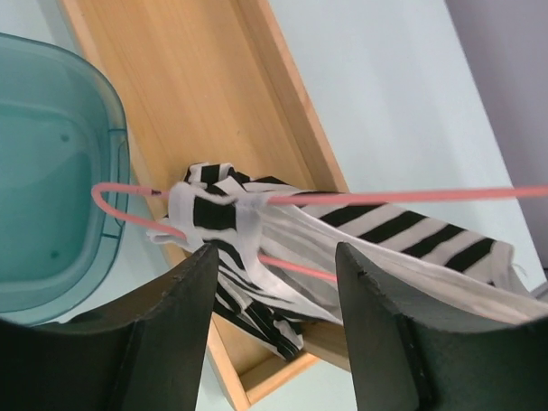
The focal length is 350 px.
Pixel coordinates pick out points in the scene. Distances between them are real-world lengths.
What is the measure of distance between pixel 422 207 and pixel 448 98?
217mm

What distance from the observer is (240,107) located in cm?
47.1

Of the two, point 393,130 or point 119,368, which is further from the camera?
point 393,130

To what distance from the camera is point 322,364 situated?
0.46 m

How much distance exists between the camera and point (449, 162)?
1.982 feet

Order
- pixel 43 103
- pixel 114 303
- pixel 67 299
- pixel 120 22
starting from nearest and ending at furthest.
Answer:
1. pixel 114 303
2. pixel 67 299
3. pixel 43 103
4. pixel 120 22

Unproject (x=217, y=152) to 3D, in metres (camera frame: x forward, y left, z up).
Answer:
(0.449, 0.072, 0.067)

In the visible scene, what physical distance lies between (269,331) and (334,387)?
132mm

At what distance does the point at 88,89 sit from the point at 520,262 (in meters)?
0.73

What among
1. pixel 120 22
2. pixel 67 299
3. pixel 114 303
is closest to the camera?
pixel 114 303

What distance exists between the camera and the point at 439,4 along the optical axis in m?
0.67

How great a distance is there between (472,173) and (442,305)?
63.0 cm

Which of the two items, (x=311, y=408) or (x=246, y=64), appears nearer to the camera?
(x=311, y=408)

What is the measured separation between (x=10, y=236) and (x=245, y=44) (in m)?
0.36

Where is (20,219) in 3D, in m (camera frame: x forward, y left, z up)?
(0.362, 0.260, -0.015)

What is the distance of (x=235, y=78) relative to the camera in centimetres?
47.5

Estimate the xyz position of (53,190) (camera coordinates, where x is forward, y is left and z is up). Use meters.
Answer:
(0.378, 0.235, 0.016)

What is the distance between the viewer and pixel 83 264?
1.214 feet

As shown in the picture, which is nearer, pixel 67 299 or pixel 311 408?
pixel 67 299

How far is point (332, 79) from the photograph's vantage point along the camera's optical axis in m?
0.54

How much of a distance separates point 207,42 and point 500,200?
57.5cm

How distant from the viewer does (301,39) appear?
0.53m

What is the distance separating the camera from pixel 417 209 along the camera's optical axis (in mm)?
562
